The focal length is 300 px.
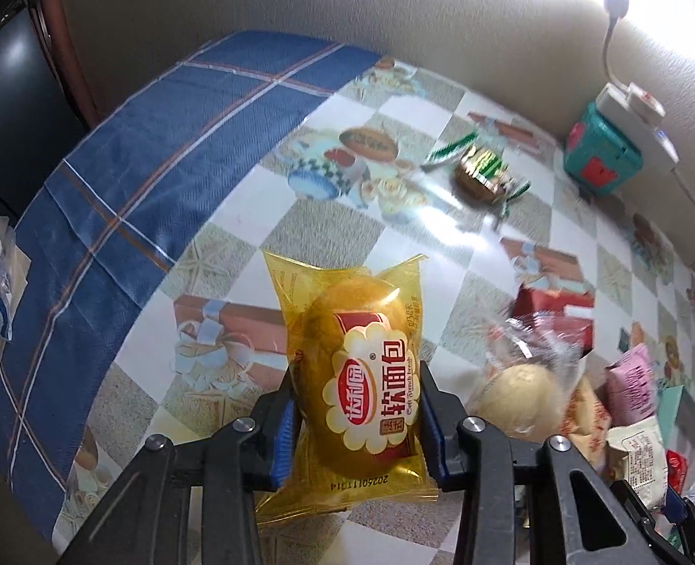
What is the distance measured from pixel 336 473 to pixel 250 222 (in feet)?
0.56

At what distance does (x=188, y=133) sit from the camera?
0.786ft

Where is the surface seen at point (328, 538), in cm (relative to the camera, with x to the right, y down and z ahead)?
(-1.2, 15.0, 12.8)

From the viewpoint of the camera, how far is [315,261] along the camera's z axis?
19.5 cm

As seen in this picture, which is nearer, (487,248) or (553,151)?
(487,248)

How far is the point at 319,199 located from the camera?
215 mm

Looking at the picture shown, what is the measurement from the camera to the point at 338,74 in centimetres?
28.9

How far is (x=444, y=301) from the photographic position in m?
0.19

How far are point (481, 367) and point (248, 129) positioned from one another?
10.82 inches

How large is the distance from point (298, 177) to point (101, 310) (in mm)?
185

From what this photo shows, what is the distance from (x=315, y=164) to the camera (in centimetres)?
22.8

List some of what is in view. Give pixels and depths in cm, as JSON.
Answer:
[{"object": "checked tablecloth", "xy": [200, 260], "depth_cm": 18.9}, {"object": "yellow soft-bread packet", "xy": [351, 327], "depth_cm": 9.1}]

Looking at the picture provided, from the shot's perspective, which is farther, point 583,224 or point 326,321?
point 583,224

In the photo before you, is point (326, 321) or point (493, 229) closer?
point (326, 321)

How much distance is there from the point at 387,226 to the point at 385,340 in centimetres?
13.4

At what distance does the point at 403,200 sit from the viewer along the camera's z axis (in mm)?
221

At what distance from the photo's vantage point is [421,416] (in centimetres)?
8.9

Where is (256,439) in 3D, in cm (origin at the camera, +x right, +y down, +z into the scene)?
(-2.6, 4.4, 7.3)
